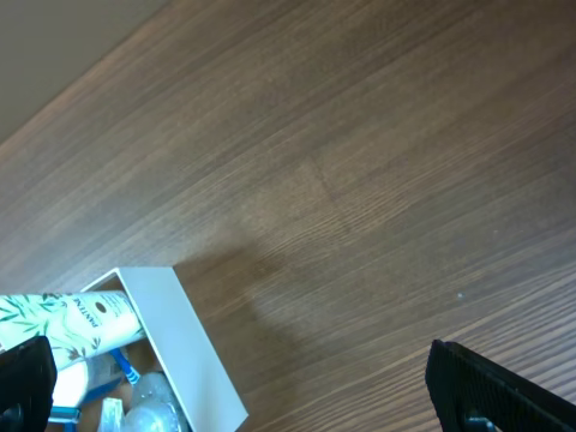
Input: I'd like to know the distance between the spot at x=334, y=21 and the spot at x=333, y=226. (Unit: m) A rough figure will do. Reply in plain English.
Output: Roughly 0.23 m in a straight line.
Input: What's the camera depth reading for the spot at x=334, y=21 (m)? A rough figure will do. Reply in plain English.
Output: 0.44 m or so.
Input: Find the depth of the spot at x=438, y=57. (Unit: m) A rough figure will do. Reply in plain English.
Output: About 0.41 m from the camera.
